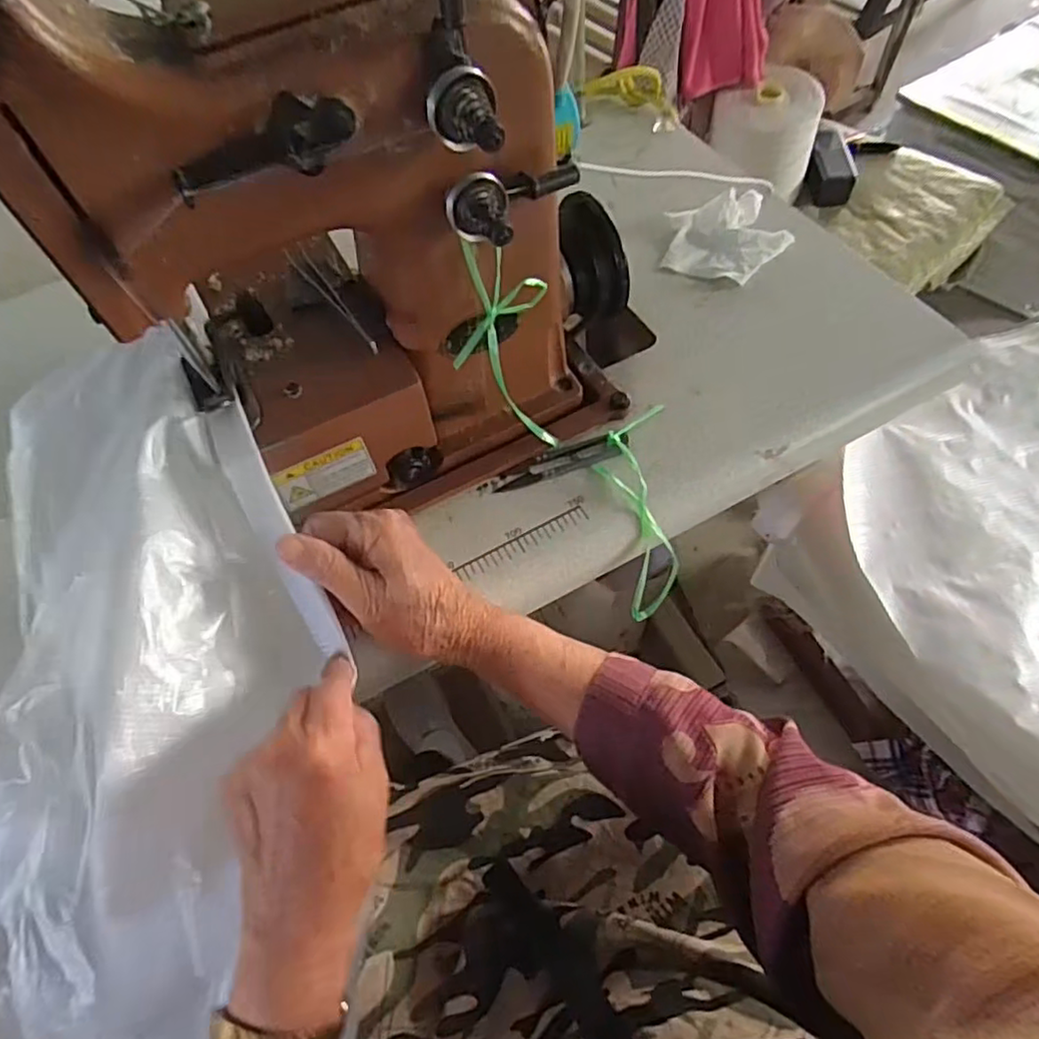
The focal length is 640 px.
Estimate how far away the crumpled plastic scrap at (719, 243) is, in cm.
56.4
